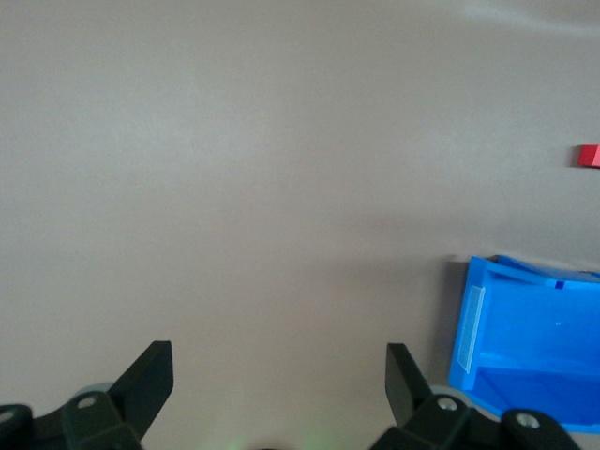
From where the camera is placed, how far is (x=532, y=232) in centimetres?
66.0

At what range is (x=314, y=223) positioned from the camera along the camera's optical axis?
0.654 metres

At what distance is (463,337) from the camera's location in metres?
0.639

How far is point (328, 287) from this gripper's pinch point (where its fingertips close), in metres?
0.514

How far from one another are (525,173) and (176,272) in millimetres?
654

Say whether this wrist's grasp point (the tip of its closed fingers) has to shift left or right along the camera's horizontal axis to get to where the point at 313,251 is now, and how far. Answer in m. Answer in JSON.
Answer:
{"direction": "right", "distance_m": 0.030}

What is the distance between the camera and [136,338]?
0.683 m

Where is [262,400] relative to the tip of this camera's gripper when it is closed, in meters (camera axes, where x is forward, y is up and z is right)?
(0.541, -0.273, -0.069)

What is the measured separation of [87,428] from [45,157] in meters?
0.685

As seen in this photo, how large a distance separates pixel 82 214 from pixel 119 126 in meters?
0.171

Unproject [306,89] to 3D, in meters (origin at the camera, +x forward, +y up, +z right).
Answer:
(0.615, 0.237, 0.005)

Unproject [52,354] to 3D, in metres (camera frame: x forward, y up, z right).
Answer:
(0.685, -0.239, -0.475)

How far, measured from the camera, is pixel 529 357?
69.4cm

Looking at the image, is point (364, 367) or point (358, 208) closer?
point (358, 208)

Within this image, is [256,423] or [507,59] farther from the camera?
[256,423]

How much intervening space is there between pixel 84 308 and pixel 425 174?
0.670m

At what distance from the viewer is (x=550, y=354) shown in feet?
2.275

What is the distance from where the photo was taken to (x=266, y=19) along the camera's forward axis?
1.955 feet

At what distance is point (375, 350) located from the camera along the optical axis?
69.3cm

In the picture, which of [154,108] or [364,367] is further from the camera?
[364,367]

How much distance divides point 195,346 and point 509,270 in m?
0.565

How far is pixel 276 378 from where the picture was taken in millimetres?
698

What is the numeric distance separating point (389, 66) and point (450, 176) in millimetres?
218

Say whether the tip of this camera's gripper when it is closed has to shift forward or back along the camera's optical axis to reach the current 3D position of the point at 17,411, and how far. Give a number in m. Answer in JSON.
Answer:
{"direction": "back", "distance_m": 0.064}

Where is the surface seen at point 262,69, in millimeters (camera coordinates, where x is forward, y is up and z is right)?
(608, 268, -69)
